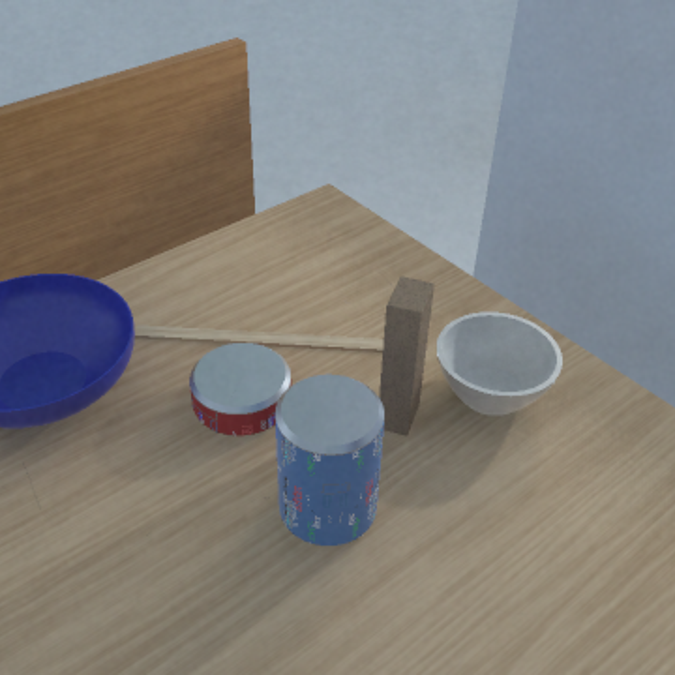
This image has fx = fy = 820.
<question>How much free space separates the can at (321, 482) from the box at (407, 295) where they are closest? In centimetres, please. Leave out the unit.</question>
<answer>5</answer>
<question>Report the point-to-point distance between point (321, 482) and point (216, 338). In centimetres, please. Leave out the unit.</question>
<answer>26</answer>
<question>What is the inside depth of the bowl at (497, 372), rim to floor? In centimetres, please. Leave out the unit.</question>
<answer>4</answer>
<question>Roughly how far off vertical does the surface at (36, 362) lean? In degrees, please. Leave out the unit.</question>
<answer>89</answer>
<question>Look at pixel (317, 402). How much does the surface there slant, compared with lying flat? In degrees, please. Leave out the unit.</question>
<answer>0</answer>
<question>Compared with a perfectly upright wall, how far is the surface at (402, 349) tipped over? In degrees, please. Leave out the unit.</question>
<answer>0</answer>
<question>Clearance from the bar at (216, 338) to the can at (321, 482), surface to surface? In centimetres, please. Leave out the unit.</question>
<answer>14</answer>
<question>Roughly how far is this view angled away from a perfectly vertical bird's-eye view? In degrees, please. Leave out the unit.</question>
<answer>49</answer>
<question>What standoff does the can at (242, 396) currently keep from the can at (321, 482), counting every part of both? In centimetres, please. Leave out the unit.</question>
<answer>5</answer>
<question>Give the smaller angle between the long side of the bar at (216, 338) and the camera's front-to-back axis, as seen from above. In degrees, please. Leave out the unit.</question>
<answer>88</answer>
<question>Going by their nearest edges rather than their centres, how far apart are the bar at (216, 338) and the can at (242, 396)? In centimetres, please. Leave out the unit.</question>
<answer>3</answer>
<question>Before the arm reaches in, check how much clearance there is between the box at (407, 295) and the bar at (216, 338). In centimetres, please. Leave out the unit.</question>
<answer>6</answer>
